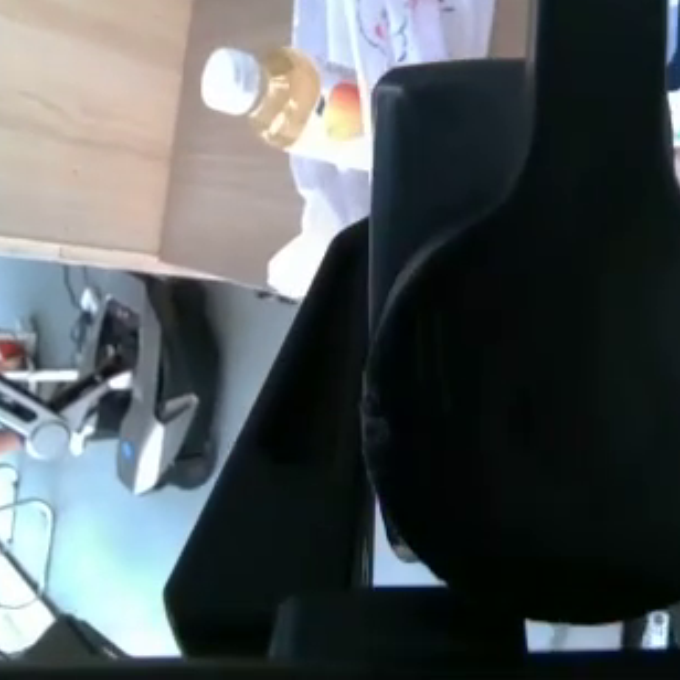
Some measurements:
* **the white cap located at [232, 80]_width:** 0.04 m
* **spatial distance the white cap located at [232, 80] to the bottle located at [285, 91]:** 0.03 m
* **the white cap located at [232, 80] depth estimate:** 0.45 m
